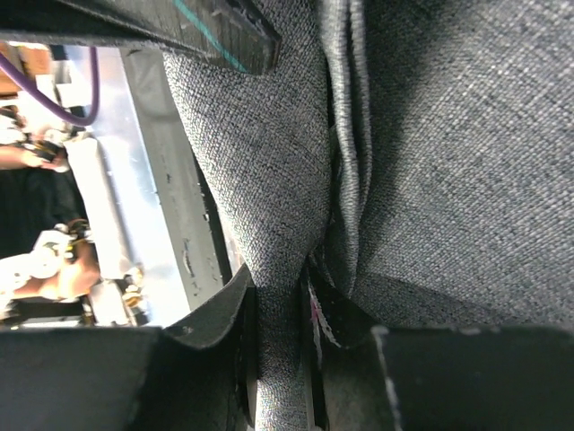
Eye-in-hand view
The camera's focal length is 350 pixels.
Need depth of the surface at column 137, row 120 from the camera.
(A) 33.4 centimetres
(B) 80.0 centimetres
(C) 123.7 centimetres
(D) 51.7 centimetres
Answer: (A)
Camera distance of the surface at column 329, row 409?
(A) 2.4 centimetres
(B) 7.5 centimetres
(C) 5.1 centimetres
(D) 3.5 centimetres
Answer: (B)
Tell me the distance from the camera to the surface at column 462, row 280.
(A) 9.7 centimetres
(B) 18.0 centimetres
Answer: (A)
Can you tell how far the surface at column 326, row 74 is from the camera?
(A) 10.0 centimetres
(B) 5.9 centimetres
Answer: (A)
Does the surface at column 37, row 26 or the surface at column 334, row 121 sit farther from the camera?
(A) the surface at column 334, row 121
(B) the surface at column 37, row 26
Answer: (A)
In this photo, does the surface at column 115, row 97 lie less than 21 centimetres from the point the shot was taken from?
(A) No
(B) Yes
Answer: (A)
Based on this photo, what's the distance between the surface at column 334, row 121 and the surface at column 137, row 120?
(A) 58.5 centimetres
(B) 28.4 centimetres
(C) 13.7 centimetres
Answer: (B)
